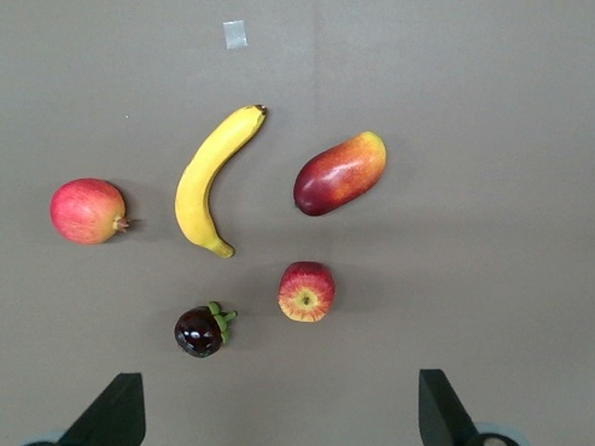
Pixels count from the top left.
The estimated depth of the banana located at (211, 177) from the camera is 55.2cm.
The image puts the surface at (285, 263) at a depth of 59.7cm.
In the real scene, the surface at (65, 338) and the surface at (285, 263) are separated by 31.1cm, point to point.
